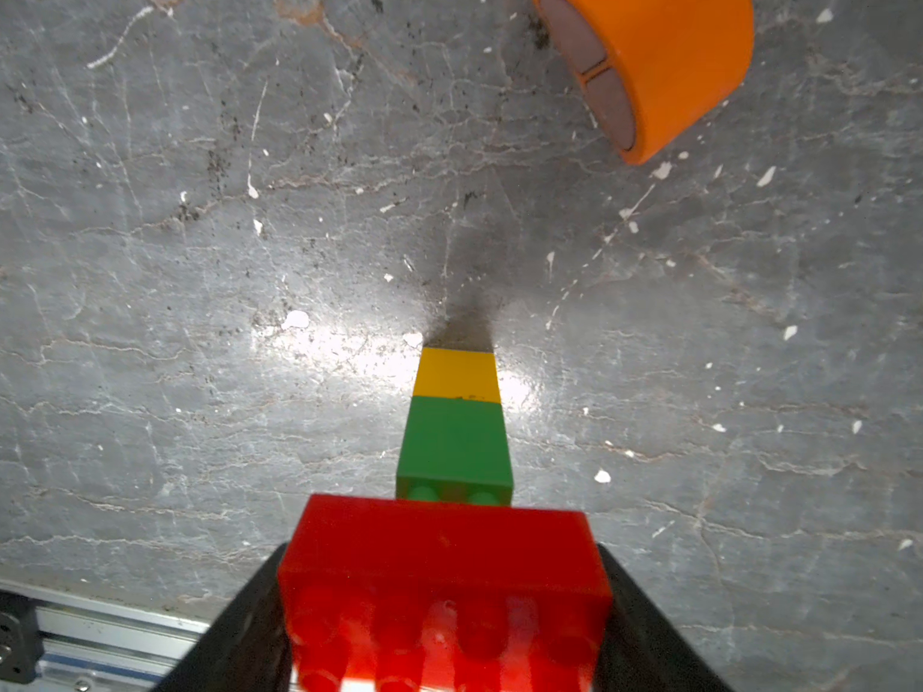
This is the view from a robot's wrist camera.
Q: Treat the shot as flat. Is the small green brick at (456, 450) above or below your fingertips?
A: above
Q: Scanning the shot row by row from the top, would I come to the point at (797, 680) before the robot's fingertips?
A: no
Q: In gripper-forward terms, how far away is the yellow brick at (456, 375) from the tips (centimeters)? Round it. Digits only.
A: 7
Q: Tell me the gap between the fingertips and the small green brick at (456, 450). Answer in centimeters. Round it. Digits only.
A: 3
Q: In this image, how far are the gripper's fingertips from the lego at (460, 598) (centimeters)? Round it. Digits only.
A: 2
